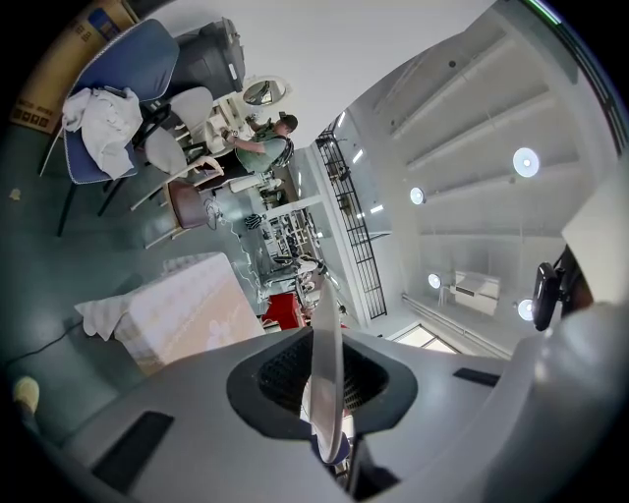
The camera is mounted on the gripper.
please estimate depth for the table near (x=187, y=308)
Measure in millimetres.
373 millimetres.
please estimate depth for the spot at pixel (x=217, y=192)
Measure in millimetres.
2194 millimetres.
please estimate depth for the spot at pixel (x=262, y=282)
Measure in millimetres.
3105 millimetres.
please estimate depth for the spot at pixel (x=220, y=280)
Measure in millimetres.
637 millimetres.
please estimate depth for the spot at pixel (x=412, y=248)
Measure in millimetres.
5472 millimetres.
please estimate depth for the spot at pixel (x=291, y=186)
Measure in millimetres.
7676 millimetres.
